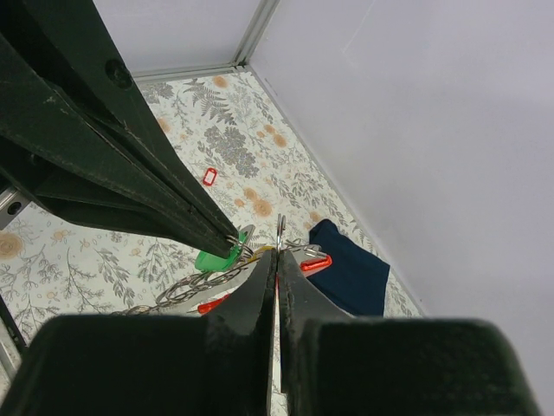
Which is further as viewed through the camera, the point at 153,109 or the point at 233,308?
the point at 153,109

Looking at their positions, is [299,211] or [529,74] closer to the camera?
[529,74]

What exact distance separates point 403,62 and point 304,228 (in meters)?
0.405

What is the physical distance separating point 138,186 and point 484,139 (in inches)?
27.11

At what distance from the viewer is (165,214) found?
0.129 metres

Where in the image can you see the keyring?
(280, 227)

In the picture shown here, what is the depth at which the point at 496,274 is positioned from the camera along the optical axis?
2.334 ft

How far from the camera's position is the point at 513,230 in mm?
658

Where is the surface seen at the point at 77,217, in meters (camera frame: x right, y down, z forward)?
(-0.091, 0.003, 0.150)

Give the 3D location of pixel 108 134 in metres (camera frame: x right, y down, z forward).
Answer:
(-0.057, -0.026, 0.112)

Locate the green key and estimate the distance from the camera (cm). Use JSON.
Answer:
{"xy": [216, 261], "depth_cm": 15.7}

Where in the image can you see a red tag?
(316, 263)

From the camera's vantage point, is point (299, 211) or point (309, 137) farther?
point (309, 137)

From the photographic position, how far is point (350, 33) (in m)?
0.739

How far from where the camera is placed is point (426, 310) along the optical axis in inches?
33.36

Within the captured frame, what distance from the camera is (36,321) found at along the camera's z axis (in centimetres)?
46.5

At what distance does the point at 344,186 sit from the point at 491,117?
377 mm

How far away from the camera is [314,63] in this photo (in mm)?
827

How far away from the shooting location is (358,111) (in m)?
0.793

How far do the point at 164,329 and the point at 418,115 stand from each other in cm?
76.4

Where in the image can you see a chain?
[177, 292]
